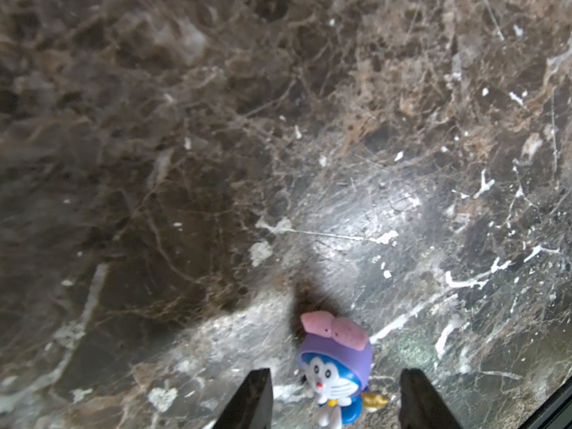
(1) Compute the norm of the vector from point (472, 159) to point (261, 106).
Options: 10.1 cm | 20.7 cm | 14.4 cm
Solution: 10.1 cm
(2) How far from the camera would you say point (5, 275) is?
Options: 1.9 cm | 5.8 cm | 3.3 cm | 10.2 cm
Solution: 10.2 cm
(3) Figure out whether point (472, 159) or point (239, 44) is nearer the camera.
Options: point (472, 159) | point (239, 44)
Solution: point (239, 44)
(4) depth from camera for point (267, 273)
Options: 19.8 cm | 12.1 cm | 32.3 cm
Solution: 12.1 cm
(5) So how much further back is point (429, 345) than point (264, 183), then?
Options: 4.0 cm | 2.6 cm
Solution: 4.0 cm
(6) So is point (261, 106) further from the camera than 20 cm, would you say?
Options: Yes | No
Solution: No
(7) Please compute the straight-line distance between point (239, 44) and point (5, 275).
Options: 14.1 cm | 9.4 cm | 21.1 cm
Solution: 9.4 cm
